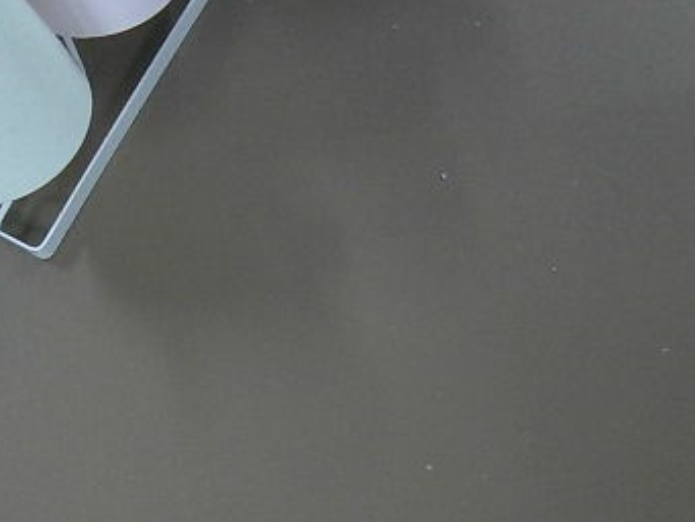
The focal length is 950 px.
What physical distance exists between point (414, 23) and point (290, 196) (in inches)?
4.09

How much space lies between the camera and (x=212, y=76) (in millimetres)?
457

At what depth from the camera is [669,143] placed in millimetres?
450

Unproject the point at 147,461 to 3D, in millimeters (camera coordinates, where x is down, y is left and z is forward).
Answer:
(88, 88, 408)

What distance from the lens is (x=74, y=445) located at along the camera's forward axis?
410 millimetres

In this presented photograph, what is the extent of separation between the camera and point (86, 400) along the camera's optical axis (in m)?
0.41

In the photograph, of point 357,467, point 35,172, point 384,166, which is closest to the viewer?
point 35,172

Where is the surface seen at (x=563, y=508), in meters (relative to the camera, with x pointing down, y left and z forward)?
(0.107, -0.093, 0.406)

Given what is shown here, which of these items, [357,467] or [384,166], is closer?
[357,467]

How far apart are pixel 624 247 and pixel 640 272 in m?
0.01

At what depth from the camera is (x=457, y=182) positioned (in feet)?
1.46

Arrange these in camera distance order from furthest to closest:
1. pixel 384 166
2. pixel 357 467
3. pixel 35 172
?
pixel 384 166 > pixel 357 467 > pixel 35 172

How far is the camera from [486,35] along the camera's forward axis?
464mm

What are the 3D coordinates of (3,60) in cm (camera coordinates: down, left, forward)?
(-6.6, 11.3, 31.2)

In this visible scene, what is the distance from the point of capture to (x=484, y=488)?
1.337 feet

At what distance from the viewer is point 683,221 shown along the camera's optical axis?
44.1 cm

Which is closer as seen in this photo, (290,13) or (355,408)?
(355,408)

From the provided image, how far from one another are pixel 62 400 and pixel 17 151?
129mm

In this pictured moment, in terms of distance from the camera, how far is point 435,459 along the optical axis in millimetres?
411

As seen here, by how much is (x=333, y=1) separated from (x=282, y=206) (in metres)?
0.11

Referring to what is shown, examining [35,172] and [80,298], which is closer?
[35,172]

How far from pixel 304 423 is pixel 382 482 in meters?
0.04

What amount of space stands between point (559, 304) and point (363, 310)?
0.287 feet
